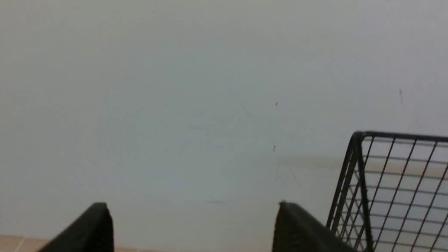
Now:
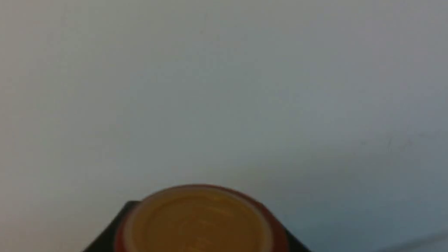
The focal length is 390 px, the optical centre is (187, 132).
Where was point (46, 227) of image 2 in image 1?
[367, 36]
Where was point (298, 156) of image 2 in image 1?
out of view
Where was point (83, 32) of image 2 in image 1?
out of view
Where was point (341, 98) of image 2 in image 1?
out of view
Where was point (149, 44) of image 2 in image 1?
out of view
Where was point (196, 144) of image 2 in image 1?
out of view
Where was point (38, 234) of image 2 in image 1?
[358, 40]
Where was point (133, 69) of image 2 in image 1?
out of view
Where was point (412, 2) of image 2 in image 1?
out of view
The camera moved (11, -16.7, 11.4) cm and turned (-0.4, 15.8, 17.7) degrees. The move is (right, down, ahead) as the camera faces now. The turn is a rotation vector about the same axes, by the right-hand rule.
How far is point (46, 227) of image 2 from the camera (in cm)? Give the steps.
Same point in image 1: (367, 36)
Lens distortion: small
Corrected for the turn = (367, 36) rotated by (0.4, -15.8, -17.7) degrees = (216, 9)
Disparity in y = 9 - 227 = -218 px
Pixels from centre = 9 - 132 = -123 px
Depth = (focal length * move down - pixels from centre * move ahead) / disparity = (390 * (-16.7) - (-123) * 11.4) / (-218) = (-6513 - (-1402.2)) / (-218) = -5110.8 / (-218) = 23.4 cm
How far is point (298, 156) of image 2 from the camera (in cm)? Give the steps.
Same point in image 1: out of view, so can't triangulate
Depth ~ 26.0 cm
